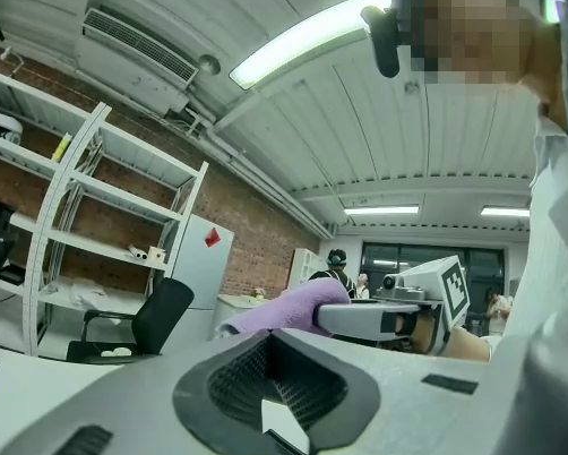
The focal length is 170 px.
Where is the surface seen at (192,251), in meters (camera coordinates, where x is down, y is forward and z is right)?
(0.217, 1.457, -0.850)

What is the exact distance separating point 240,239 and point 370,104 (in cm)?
257.0

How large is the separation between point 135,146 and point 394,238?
16.929 ft

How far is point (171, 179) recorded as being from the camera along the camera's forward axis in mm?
1662

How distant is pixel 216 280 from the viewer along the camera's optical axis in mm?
1655

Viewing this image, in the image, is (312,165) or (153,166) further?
(312,165)

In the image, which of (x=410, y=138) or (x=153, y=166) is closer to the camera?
(x=153, y=166)

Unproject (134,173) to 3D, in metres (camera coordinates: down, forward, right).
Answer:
(-0.651, 1.489, -1.647)

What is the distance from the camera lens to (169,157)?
125.5 centimetres

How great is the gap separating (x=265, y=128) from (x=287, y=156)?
62.9 cm

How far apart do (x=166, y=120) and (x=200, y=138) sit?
487 millimetres

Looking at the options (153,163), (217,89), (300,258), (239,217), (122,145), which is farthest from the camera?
(300,258)

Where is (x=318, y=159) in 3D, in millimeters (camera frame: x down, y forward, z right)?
(-1083, 2647, 550)

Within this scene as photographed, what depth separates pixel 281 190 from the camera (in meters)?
2.976

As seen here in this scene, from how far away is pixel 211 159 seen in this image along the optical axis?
236.8 cm

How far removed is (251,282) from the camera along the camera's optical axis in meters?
2.980

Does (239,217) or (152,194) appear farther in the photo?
(239,217)

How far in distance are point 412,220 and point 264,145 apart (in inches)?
144.34

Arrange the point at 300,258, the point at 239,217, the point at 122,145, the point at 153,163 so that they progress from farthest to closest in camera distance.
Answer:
the point at 300,258 > the point at 239,217 > the point at 153,163 > the point at 122,145

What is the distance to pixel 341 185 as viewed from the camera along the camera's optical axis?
3.092 meters

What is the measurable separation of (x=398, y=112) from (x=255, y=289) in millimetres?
3371

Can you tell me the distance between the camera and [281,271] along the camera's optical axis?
369.6 centimetres

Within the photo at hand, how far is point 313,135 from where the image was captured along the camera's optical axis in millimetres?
2204
